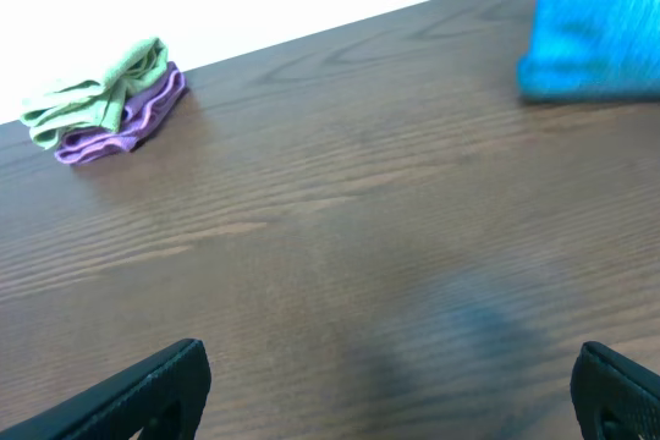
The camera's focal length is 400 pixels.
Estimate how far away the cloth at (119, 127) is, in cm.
44.9
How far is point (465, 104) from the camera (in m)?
0.380
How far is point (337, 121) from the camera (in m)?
0.399
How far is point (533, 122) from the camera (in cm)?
34.3
